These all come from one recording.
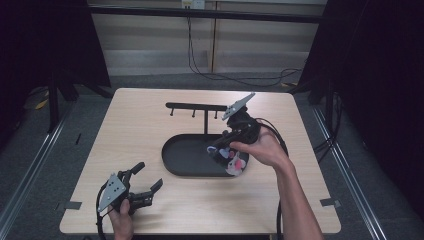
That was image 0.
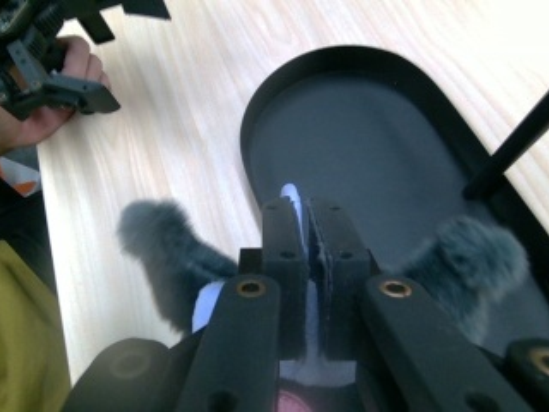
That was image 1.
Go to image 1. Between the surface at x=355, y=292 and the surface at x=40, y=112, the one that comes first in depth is the surface at x=355, y=292.
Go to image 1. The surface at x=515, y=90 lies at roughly 12 inches from the camera.
